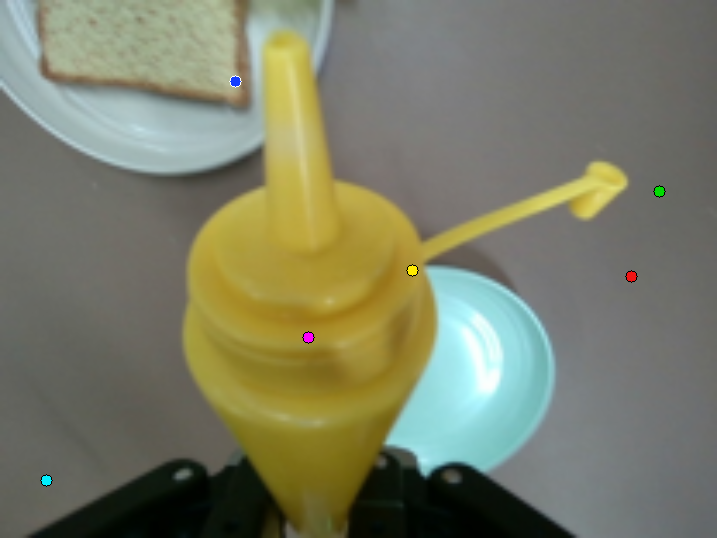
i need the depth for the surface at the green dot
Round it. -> ~30cm
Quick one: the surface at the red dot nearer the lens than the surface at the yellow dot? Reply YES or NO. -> NO
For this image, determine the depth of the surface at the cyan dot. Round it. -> ~38cm
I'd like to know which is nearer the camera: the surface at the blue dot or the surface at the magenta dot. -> The surface at the magenta dot
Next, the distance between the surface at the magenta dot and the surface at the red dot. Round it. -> ~33cm
